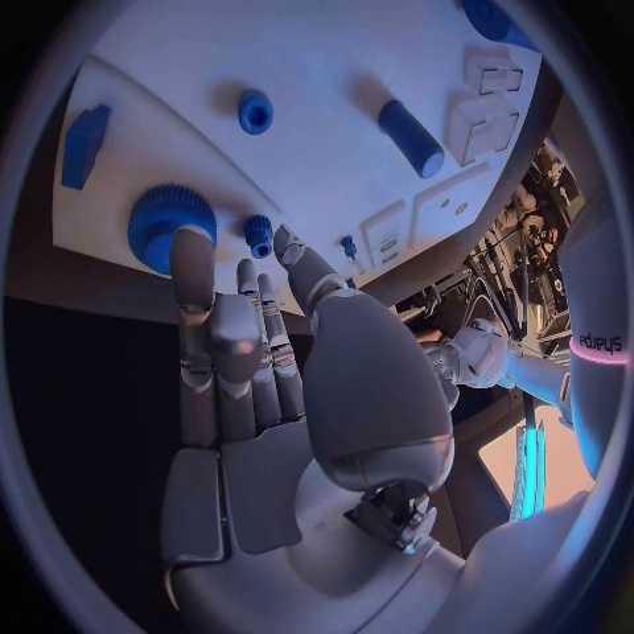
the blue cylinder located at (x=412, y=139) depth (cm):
6
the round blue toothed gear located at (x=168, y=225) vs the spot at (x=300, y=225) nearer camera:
round blue toothed gear located at (x=168, y=225)
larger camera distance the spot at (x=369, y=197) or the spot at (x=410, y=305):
spot at (x=410, y=305)
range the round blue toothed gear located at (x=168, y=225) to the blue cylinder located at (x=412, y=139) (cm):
13
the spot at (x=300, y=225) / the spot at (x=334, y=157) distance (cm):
5
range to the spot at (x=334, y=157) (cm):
9
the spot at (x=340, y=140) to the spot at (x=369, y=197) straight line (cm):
6
